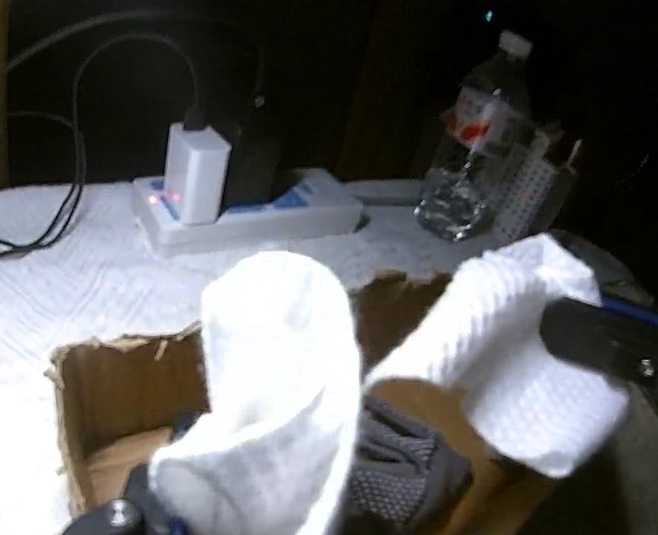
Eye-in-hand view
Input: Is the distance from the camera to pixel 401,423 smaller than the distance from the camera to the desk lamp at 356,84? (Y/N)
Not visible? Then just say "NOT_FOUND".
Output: NOT_FOUND
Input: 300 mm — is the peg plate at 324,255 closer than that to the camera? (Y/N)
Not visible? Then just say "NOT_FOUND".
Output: NOT_FOUND
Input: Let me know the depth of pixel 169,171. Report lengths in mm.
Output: 293 mm
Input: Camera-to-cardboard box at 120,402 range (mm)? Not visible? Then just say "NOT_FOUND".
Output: 163 mm
